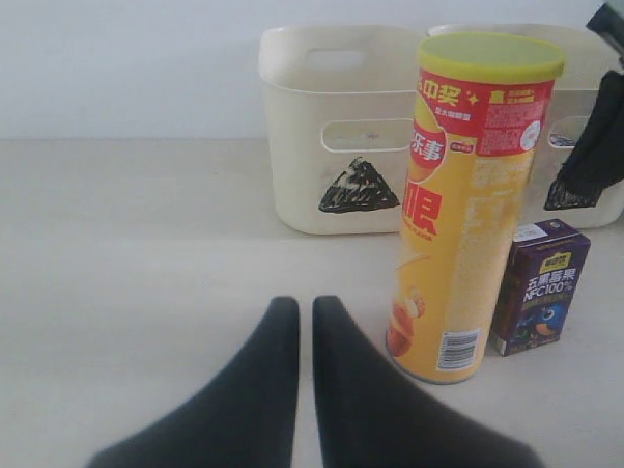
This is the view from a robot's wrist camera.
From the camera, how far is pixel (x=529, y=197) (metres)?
Looks like 0.459 meters.

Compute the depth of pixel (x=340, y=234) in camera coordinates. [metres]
It's roughly 0.487 meters from the lens.

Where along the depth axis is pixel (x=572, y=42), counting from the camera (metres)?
Roughly 0.566 meters from the viewpoint.

